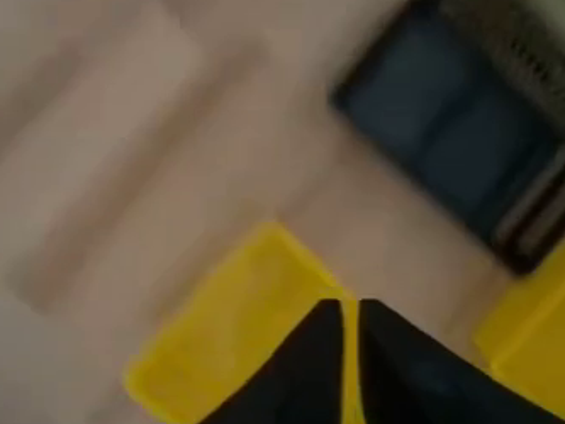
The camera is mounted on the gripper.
Point (223, 234): more than 20 inches from the lens or not? (yes/no)
Answer: No.
More than 30 inches between the camera and the black basket at pixel (486, 104)? (yes/no)
Answer: No.
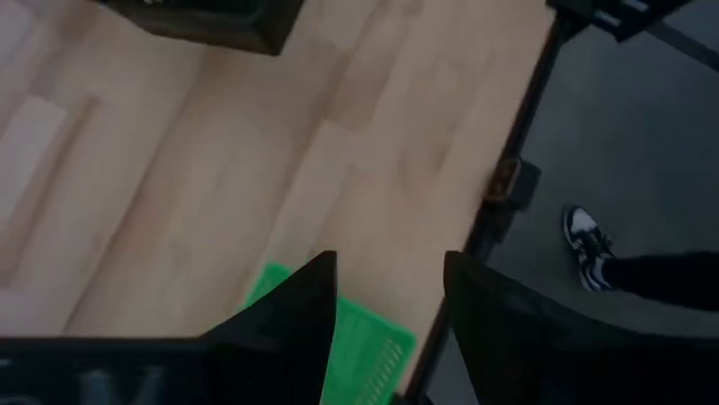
The green basket at pixel (360, 344): more than 30 inches from the lens or not? (yes/no)
Answer: No.
More than 7 inches between the camera and point (180, 197)? (yes/no)
Answer: Yes.
